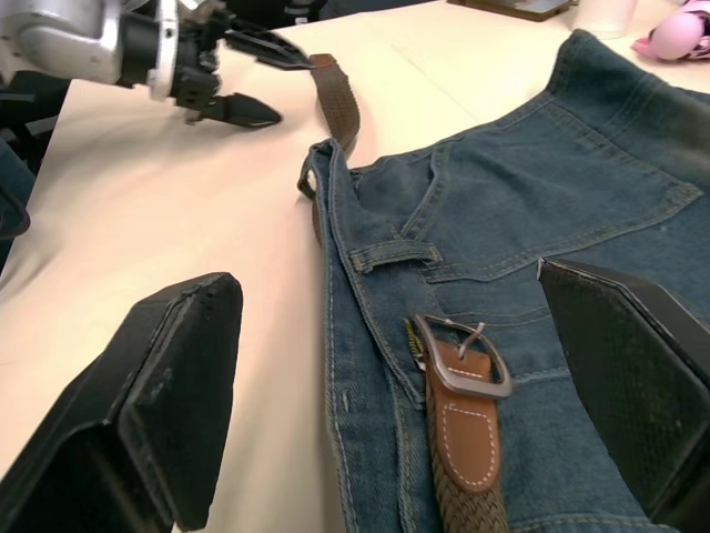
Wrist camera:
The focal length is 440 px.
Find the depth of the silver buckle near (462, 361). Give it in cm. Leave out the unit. 18.7
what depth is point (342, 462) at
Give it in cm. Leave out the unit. 15.1
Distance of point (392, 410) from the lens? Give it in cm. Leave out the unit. 17.6
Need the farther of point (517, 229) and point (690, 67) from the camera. point (690, 67)
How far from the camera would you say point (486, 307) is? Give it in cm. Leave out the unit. 22.9
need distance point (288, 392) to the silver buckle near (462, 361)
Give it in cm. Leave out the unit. 8.3
